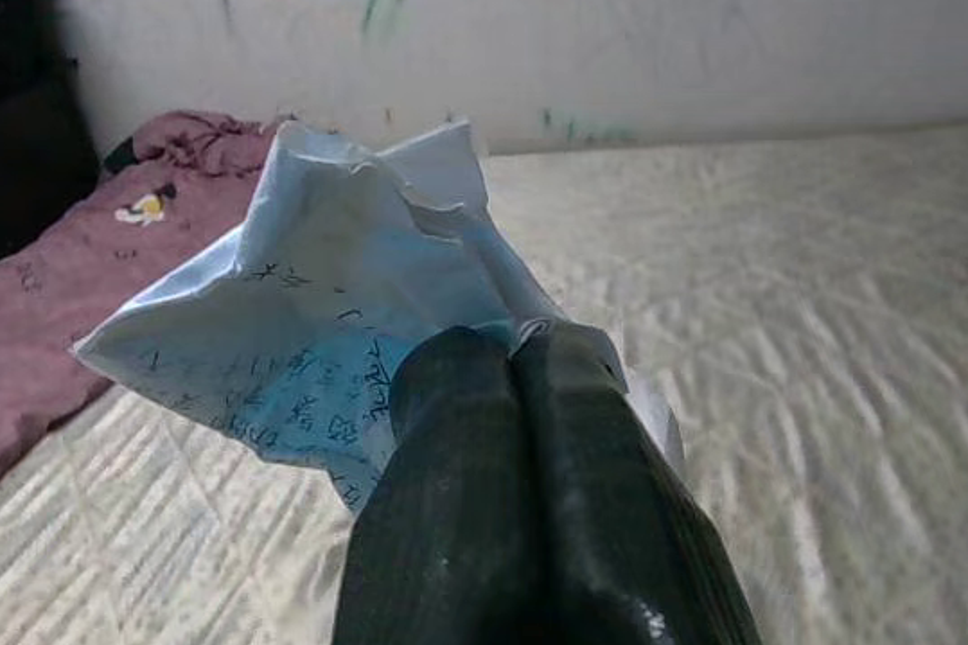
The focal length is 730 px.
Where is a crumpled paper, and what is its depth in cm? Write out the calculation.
Location: (308, 338)
Opposite edges: (222, 432), (477, 162)
Size in pixels = sqrt((477 - 222)**2 + (432 - 162)**2) = 371 px
Real size ~ 5.8 cm
Depth = focal length * real size / size in pixels = 730 * 5.8 / 371 = 11.4 cm
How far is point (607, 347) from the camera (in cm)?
10.6
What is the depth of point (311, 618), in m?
0.505
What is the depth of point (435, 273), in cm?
10.0
